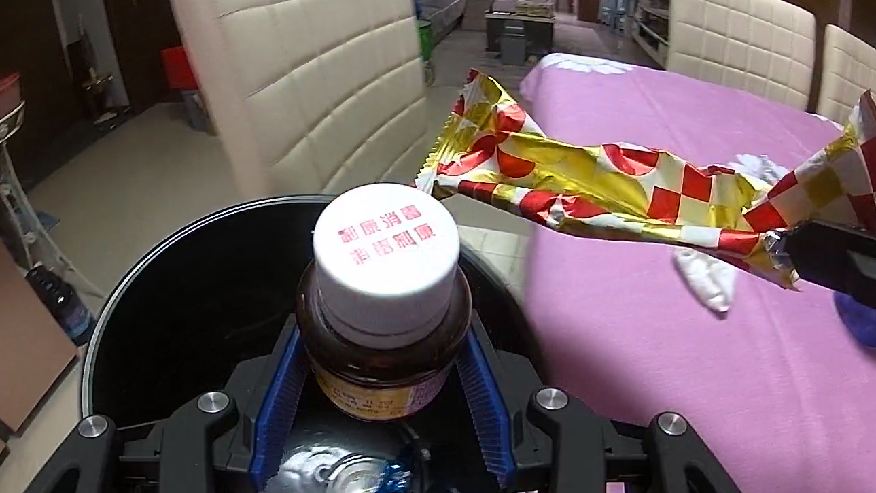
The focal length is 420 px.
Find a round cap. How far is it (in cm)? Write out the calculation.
Position in the image: (387, 246)
Opposite edges: (386, 183), (386, 347)
Size in pixels = 347 - 183 = 164 px
True size: about 3.4 cm
Depth = focal length * true size / size in pixels = 420 * 3.4 / 164 = 8.7 cm
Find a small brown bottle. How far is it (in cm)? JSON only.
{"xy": [383, 307], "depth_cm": 7.5}
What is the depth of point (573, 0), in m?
4.78
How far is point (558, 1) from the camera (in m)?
4.86
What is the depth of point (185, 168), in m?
2.13
